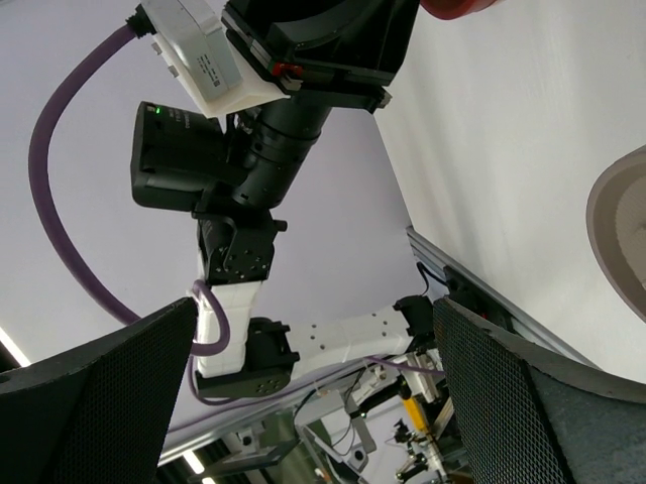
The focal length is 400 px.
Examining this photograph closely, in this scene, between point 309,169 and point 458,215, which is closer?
point 458,215

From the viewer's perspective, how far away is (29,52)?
2.290 feet

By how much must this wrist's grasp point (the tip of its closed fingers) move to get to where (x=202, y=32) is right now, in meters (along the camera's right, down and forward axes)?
(-0.052, -0.119, 0.033)

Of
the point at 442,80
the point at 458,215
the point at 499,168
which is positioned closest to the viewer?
the point at 499,168

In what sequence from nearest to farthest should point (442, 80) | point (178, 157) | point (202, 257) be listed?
1. point (178, 157)
2. point (202, 257)
3. point (442, 80)

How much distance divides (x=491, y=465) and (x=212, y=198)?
0.860 ft

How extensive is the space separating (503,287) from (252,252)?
1.240 ft

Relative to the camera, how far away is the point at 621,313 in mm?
333

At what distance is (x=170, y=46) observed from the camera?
18.5cm

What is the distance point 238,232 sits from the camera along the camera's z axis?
315 mm

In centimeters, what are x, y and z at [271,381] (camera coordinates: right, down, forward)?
(-6.7, 17.7, 51.2)

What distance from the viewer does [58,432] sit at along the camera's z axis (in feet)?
0.228

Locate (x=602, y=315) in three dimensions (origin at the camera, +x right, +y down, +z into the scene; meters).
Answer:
(0.256, 0.064, 0.359)

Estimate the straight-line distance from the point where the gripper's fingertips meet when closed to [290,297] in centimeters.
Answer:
80.3

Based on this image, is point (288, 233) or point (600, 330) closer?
point (600, 330)

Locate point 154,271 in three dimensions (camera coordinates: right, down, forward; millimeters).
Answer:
(-369, 58, 866)

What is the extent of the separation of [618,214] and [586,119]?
10.5cm

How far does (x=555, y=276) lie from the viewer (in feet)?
1.332

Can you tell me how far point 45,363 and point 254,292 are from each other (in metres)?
0.307

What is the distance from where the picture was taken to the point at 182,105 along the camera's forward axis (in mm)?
765

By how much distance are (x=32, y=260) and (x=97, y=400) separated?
3.023ft

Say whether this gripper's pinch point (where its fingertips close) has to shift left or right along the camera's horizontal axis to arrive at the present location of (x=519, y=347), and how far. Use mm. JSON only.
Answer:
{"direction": "right", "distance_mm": 51}

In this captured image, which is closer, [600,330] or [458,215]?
[600,330]

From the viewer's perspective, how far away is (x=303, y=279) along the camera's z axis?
933mm

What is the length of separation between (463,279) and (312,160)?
1.299 ft

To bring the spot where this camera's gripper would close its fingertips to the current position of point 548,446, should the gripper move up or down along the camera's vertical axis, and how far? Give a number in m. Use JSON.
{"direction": "down", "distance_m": 0.018}

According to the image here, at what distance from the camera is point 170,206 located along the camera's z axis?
30.0 centimetres
